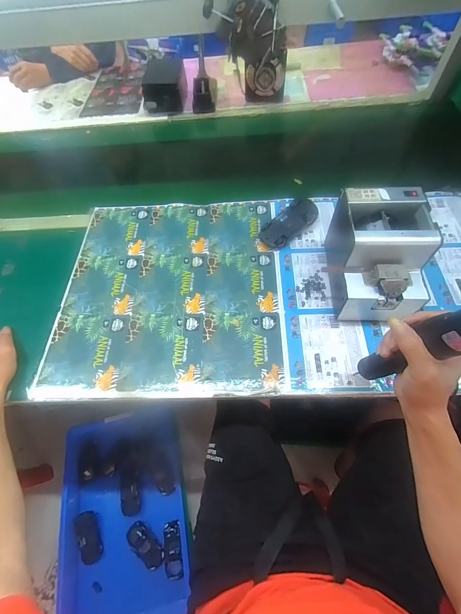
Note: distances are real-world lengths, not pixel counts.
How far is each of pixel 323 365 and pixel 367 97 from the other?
35.19 inches

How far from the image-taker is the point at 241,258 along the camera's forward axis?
601mm

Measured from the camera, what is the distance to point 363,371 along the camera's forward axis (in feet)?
1.348

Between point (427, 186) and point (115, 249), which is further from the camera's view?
point (427, 186)

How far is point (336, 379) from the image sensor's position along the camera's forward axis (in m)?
0.465

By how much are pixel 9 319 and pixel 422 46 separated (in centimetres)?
147.0

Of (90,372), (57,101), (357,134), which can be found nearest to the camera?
(90,372)

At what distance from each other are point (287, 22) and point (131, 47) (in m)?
1.797

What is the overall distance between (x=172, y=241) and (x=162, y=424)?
2.289 feet

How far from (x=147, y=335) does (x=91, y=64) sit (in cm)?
118.4

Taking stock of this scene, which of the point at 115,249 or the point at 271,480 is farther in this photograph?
the point at 115,249

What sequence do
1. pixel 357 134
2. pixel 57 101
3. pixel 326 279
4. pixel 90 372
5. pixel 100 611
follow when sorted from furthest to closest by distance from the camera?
pixel 357 134 > pixel 57 101 > pixel 100 611 > pixel 326 279 > pixel 90 372

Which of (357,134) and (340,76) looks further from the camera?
(357,134)

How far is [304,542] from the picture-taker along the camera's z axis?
0.450 m

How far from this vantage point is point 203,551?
0.473 metres

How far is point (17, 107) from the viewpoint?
1.036m

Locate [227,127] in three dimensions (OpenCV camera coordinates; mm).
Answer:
(-11, -619, 986)

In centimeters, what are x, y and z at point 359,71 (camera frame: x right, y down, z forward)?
(46.3, -84.7, 102.4)

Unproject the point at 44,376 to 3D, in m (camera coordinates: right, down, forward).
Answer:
(-0.324, 0.122, 0.496)

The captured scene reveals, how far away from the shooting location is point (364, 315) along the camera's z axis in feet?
1.623

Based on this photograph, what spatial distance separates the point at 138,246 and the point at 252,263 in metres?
0.258

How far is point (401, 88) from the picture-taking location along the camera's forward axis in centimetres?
92.3

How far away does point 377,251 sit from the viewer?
1.610ft
